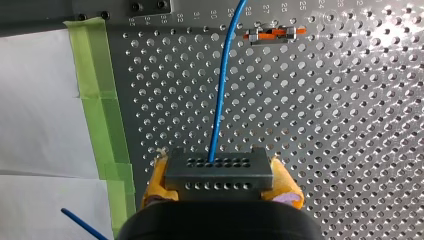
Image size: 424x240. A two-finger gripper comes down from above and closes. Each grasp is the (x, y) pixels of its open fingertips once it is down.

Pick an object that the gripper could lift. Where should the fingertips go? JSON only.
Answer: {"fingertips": [[270, 56], [271, 12]]}

